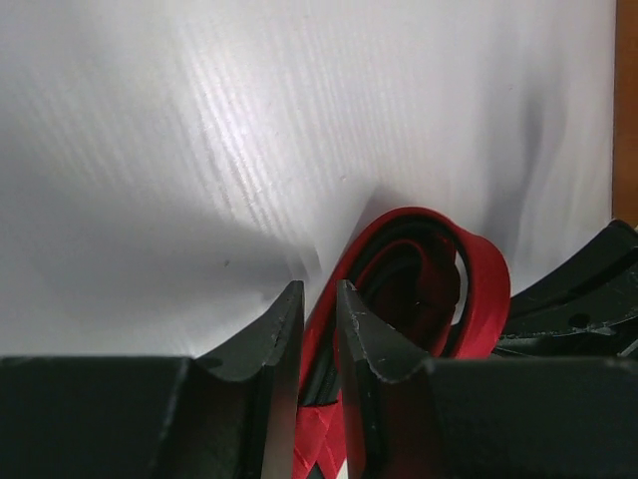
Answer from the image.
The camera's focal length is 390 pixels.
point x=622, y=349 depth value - 0.185 meters.
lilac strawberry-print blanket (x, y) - Lilac strawberry-print blanket not found.
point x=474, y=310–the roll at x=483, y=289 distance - 0.010 meters.
